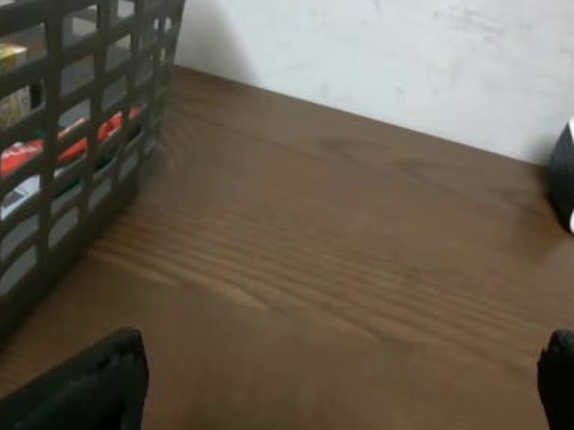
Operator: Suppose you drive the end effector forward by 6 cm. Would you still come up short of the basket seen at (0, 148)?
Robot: Yes.
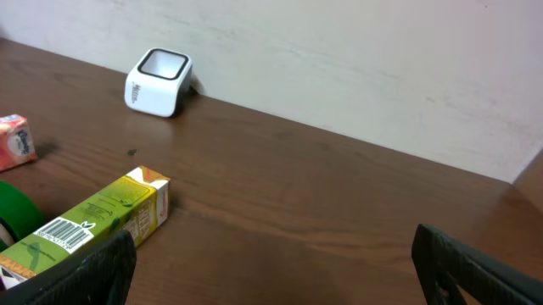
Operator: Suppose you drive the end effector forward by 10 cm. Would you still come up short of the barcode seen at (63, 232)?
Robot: No.
